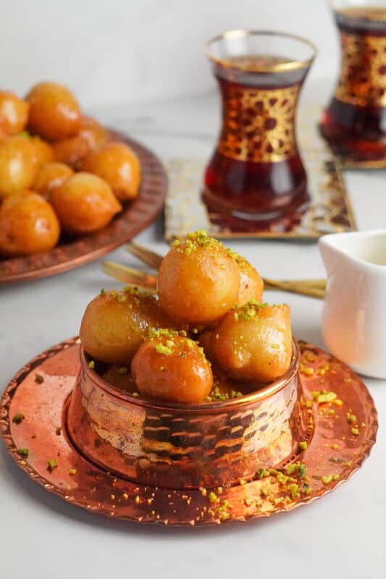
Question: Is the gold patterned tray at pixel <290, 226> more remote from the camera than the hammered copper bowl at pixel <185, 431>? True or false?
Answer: True

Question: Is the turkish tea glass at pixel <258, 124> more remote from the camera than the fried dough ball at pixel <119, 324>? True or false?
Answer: True

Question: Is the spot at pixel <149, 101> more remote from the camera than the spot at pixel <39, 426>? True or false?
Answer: True

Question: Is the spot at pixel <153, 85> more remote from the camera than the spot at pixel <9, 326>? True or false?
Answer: True

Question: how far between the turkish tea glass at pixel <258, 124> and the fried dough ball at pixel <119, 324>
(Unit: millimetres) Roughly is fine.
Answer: 266

